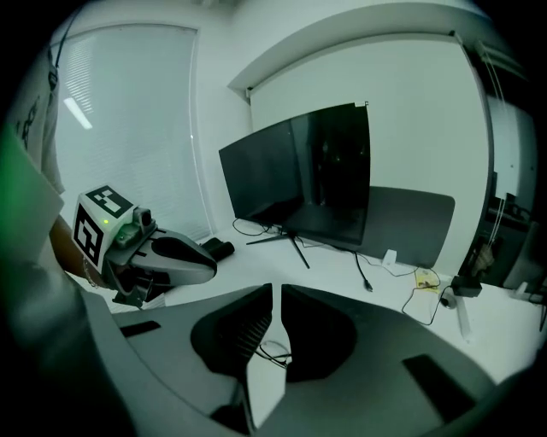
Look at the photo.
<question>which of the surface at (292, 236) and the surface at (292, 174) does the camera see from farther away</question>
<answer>The surface at (292, 236)</answer>
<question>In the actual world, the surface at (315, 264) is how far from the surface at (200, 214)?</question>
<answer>30.2 inches</answer>
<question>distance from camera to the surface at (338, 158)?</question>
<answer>11.5 inches</answer>
